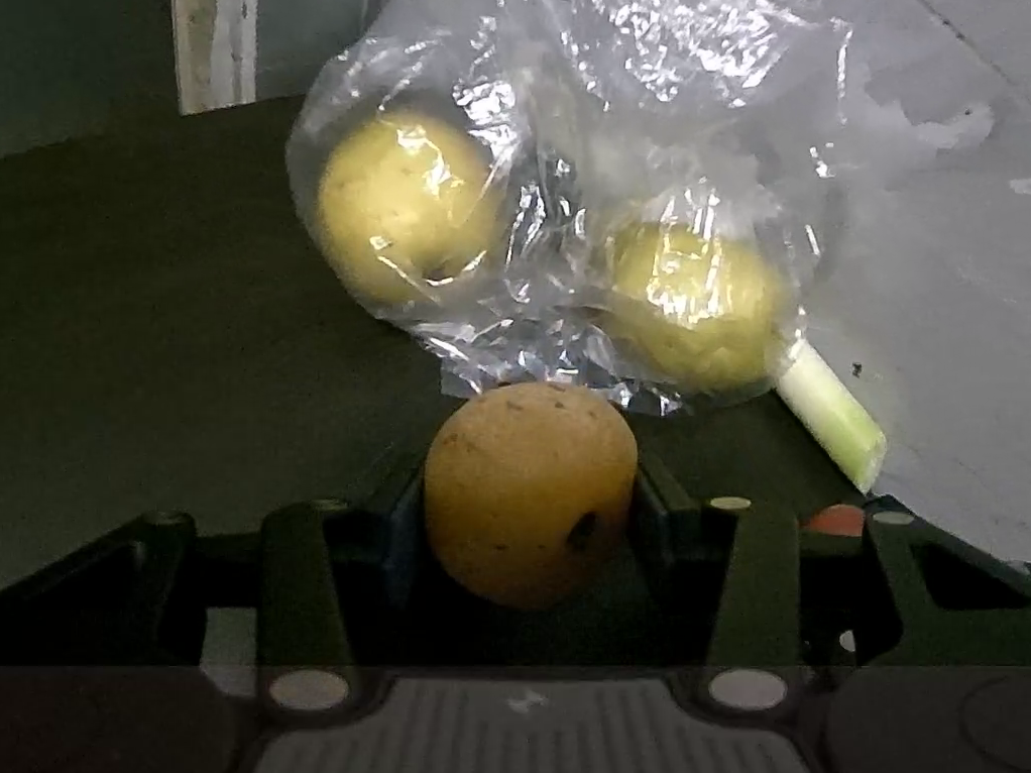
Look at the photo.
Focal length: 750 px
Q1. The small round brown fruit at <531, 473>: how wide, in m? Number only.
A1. 0.04

